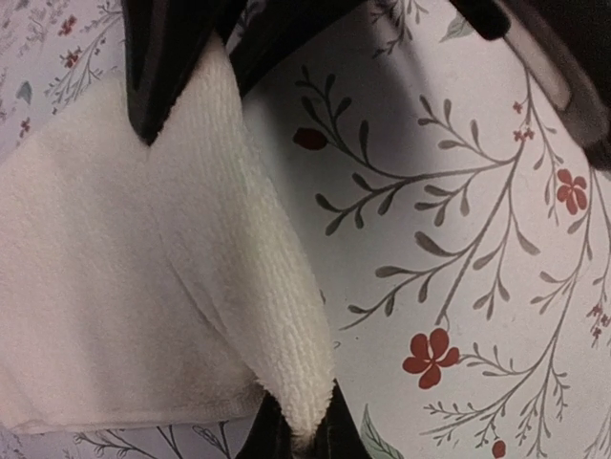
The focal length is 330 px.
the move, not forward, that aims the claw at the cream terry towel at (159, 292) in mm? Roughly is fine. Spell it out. Fifty-three millimetres to the left / eighteen millimetres up
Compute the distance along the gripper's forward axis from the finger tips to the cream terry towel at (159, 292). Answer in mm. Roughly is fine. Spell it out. Twenty-six millimetres
